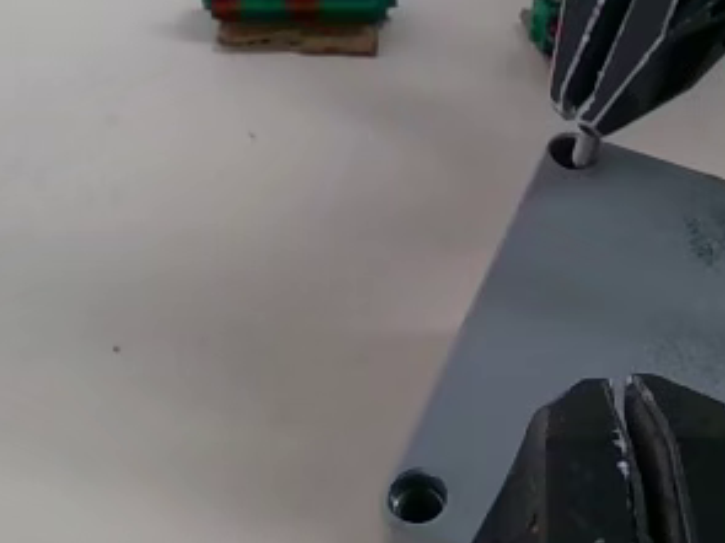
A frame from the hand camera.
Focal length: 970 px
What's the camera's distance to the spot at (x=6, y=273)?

222 millimeters

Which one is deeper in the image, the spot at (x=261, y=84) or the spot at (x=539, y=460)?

the spot at (x=261, y=84)

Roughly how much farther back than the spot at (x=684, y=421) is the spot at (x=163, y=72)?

183 millimeters

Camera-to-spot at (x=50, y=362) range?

207 millimeters

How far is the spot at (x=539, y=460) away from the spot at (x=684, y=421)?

13 millimeters

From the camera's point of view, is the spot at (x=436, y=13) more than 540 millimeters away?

no

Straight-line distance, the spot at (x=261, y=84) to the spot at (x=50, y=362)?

89 millimeters

